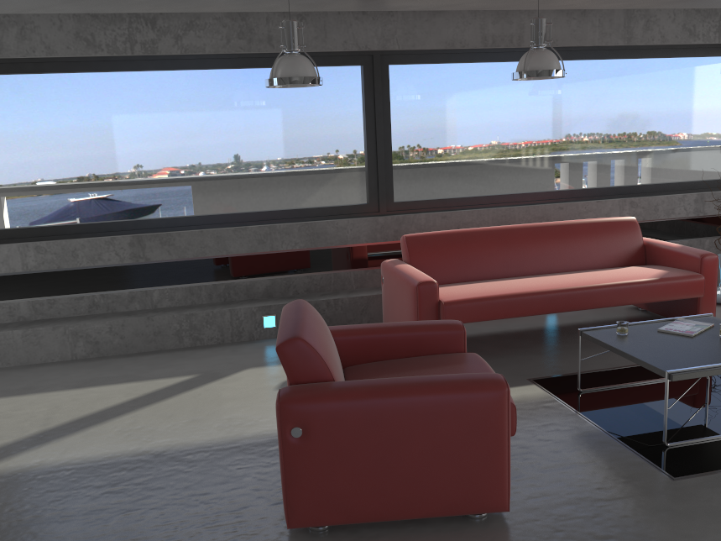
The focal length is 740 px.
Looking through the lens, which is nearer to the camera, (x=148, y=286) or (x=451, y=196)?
(x=148, y=286)

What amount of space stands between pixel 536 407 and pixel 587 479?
99 cm

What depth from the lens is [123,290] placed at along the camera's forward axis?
6.56 metres

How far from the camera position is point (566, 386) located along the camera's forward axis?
5.06 metres

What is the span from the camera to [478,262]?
6.35 metres

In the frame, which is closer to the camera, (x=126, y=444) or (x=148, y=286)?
(x=126, y=444)

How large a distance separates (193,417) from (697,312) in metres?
4.10

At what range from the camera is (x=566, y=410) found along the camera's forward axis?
4.63 metres

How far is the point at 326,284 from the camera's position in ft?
22.9

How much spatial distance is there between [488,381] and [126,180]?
4379 mm

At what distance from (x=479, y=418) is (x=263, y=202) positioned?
13.4 feet

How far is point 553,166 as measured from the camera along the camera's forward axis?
7.47m

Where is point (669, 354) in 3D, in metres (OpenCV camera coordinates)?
(1.79, 0.49, 4.28)

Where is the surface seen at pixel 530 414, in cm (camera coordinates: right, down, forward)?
(105, 89, 459)

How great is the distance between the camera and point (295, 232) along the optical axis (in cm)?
682

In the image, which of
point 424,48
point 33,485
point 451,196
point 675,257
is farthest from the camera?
point 451,196

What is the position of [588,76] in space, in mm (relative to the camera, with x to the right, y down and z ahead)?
(2261, -1914, 7394)

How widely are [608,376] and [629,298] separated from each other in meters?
0.88

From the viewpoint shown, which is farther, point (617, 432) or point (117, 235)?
point (117, 235)

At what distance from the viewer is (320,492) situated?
3275mm

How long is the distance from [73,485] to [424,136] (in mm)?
4516

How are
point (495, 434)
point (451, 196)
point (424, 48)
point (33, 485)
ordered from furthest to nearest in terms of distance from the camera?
point (451, 196), point (424, 48), point (33, 485), point (495, 434)

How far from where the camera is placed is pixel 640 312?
6882 millimetres
